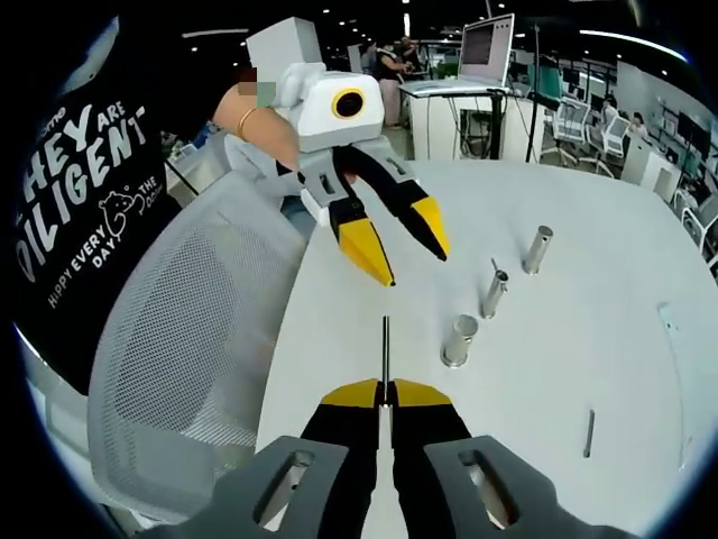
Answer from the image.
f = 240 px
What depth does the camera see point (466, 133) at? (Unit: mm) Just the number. 2208
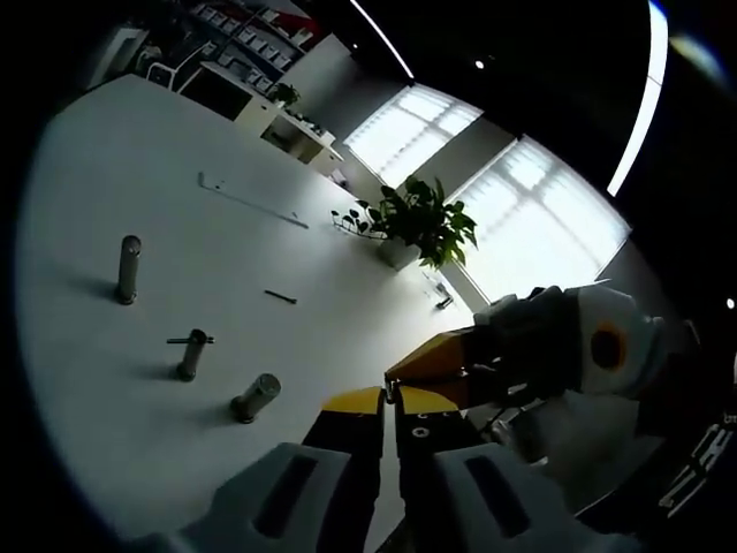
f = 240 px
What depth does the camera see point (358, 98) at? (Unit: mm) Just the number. 4122
